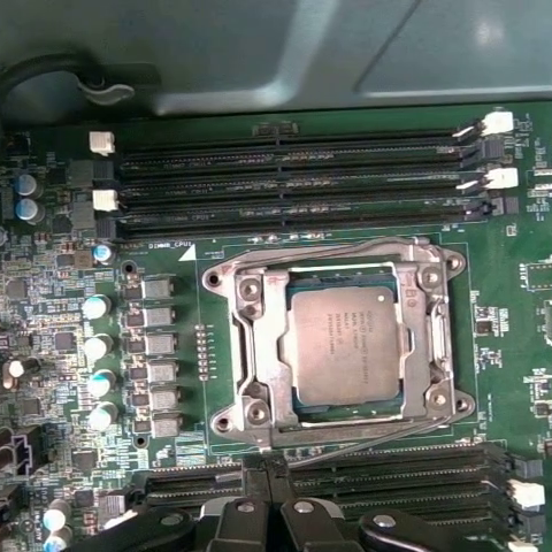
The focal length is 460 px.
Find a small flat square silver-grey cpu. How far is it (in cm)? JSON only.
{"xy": [345, 344], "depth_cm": 16.9}
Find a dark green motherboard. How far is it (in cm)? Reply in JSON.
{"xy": [551, 380], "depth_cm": 18.0}
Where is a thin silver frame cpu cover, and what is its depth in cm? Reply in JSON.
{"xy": [434, 344], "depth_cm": 17.3}
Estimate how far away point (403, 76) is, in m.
0.157
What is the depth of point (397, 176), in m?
0.176
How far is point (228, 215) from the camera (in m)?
0.174
